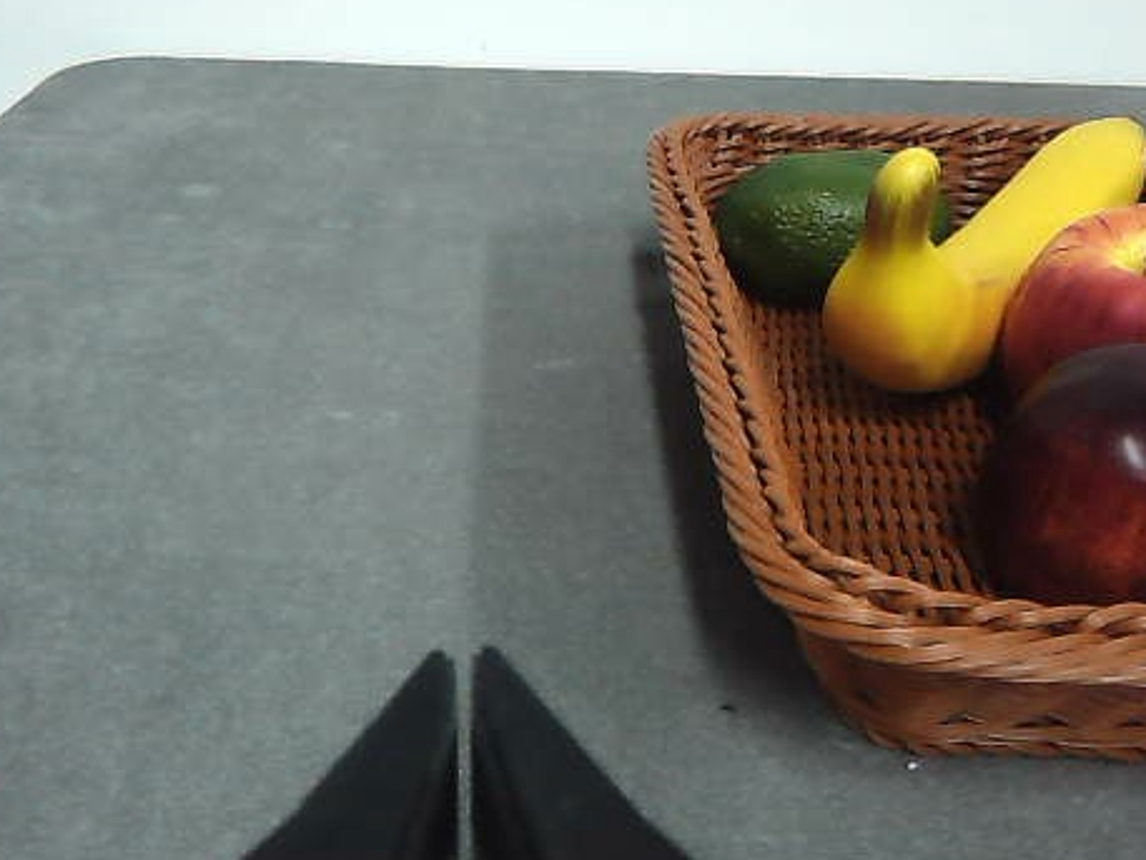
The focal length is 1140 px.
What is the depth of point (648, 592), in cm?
30.7
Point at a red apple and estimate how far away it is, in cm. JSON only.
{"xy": [1127, 284], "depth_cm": 30.9}
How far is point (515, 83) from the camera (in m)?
0.68
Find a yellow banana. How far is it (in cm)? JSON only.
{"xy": [949, 264], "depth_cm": 32.8}
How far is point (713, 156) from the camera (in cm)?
44.1
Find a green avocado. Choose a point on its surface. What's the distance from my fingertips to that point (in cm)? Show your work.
Where the fingertips would meet: at (474, 683), depth ≈ 12.3 cm
Green avocado: at (806, 219), depth ≈ 40.2 cm
Forward = object depth − fingertip depth = 40.2 − 12.3 = 27.9 cm
Right of the fingertips ≈ 11.9 cm
Down from the fingertips ≈ -9.7 cm
Total distance = √(forward² + right² + down²) = √(27.9² + 11.9² + (-9.7)²) = 31.8 cm
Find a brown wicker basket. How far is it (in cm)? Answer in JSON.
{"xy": [748, 435], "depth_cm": 26.3}
